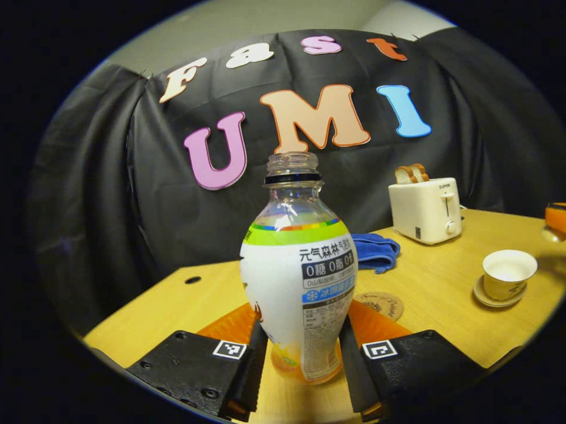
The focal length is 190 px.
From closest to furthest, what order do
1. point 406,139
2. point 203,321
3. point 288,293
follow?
point 288,293 < point 203,321 < point 406,139

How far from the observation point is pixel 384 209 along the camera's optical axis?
25.83 inches

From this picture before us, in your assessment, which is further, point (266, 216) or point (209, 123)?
point (209, 123)

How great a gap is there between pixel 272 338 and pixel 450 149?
94.7 centimetres

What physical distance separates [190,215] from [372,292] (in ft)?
2.278

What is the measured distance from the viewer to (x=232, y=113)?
0.655 metres

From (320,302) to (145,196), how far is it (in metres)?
0.821

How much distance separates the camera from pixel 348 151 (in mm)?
638

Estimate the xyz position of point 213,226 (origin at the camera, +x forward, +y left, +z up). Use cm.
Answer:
(71.9, 27.8, -6.4)

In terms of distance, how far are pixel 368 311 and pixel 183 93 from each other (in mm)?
1090

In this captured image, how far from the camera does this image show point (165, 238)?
66.0 centimetres

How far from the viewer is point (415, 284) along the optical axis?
0.797 ft

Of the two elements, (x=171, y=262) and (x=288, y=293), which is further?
(x=171, y=262)

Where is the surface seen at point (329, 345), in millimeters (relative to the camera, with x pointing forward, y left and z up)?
(94, -27, -102)

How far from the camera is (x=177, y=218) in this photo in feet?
2.238

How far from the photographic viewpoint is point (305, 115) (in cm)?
62.1

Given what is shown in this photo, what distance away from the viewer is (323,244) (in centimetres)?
8.1

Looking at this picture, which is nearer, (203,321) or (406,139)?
(203,321)

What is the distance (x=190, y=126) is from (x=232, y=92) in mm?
242

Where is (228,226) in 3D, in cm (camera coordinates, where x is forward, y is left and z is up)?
(72.2, 21.6, -6.3)

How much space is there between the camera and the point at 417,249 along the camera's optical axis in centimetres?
37.6

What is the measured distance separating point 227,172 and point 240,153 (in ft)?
0.301

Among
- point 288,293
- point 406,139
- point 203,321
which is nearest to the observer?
point 288,293
